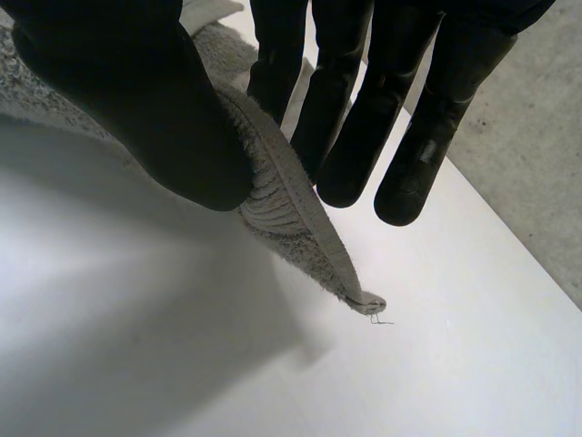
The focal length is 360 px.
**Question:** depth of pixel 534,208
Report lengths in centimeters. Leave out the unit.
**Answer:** 56.5

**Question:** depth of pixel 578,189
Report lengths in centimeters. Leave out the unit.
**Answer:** 52.5

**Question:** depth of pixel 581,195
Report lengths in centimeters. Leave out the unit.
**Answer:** 52.5

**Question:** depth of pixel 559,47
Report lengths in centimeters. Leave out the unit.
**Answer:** 50.6

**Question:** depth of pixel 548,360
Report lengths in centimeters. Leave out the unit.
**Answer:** 41.9

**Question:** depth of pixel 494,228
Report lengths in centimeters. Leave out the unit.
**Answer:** 56.0

